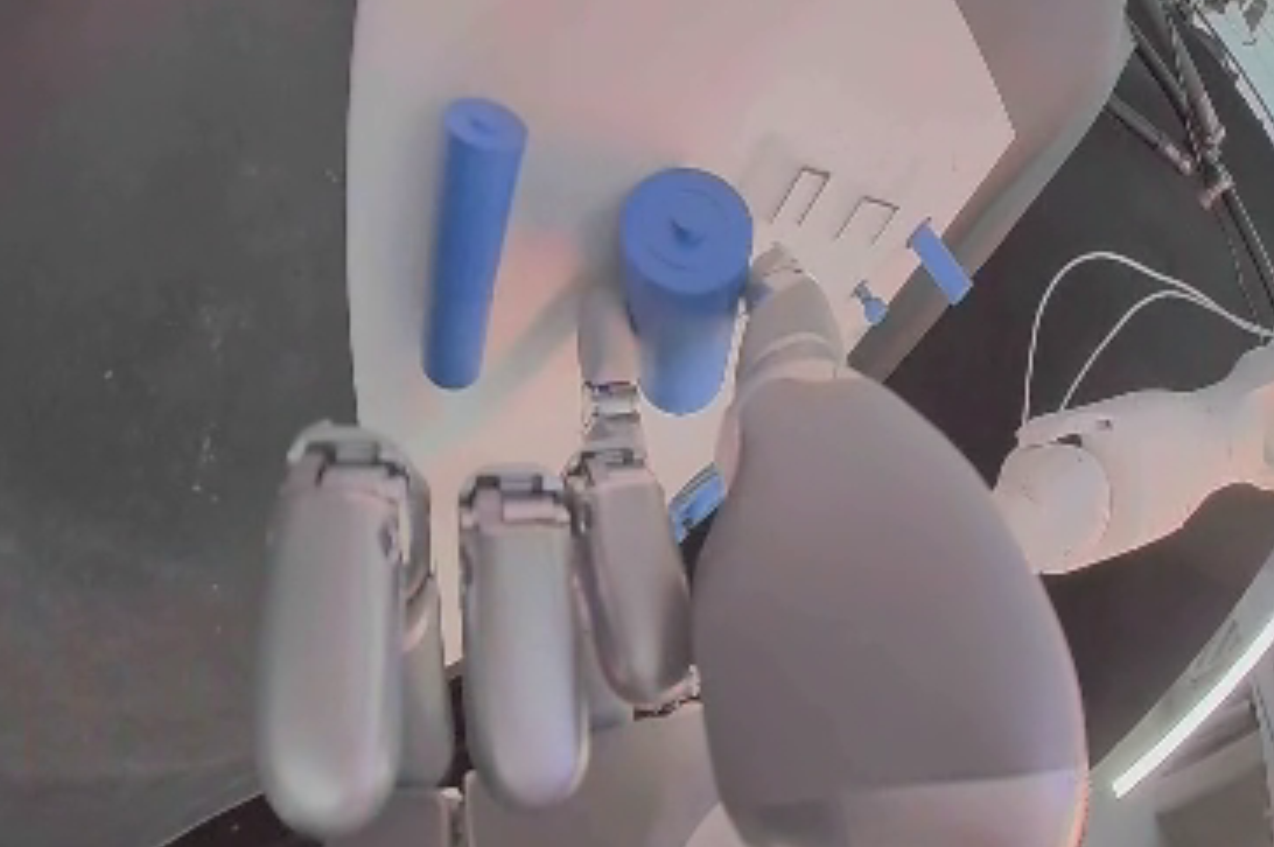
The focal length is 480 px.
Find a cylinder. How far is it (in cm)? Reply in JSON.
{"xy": [481, 138], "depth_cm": 6.5}
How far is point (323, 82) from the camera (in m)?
0.052
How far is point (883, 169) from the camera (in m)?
0.192
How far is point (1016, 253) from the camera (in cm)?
65.2
